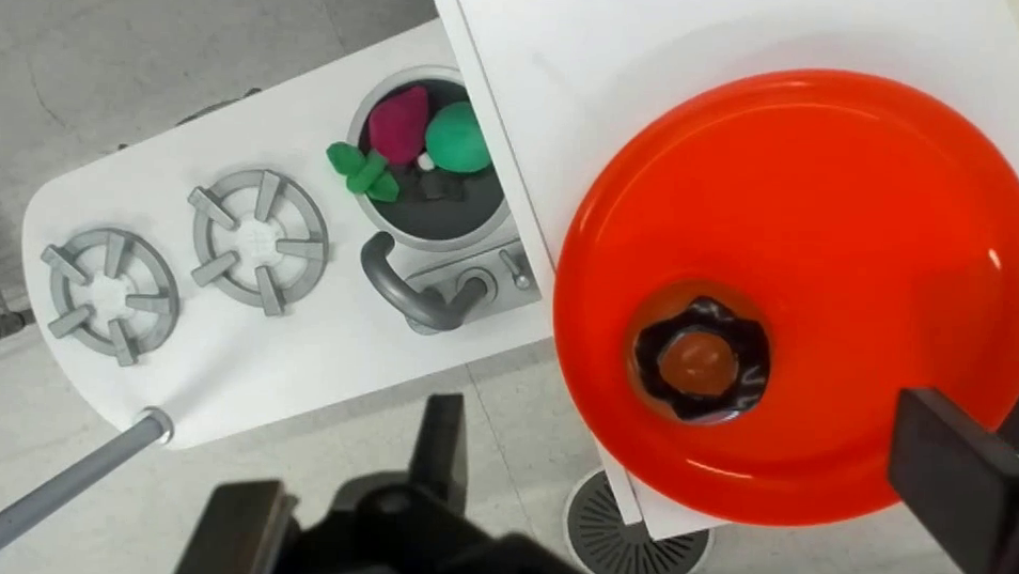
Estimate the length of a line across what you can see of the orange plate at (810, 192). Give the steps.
True size ~ 18.3 cm
Edges: (600, 440), (995, 149)
Size in pixels = sqrt((995 - 600)**2 + (440 - 149)**2) = 491 px
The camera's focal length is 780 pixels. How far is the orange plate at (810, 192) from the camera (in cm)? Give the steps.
Distance = focal length * true size / size in pixels = 780 * 18.3 / 491 = 29.1 cm
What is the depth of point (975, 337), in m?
0.31
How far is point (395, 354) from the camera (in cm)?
76.0
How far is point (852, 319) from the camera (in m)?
0.32
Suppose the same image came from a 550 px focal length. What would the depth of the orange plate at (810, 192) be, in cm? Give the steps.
Distance = focal length * true size / size in pixels = 550 * 18.3 / 491 = 20.5 cm
